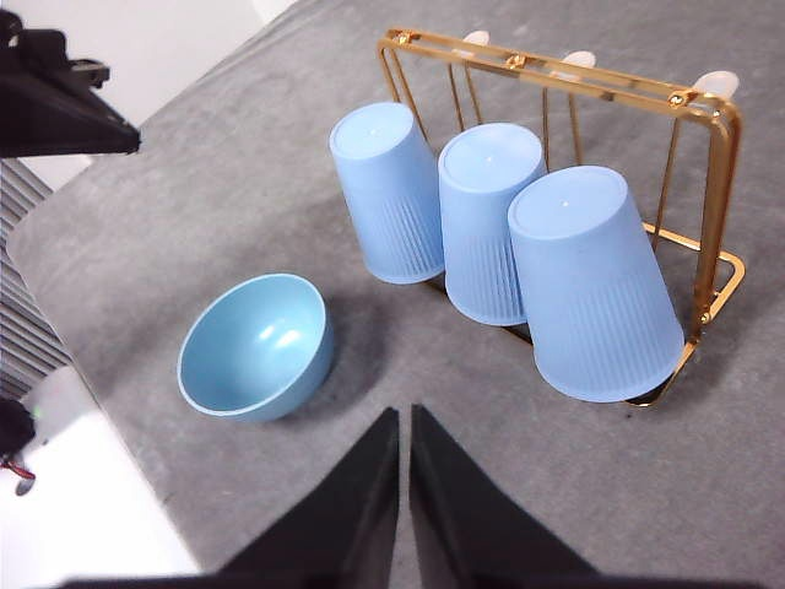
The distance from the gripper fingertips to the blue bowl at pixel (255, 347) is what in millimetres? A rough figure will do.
approx. 351 millimetres
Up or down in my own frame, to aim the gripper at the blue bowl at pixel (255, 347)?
down
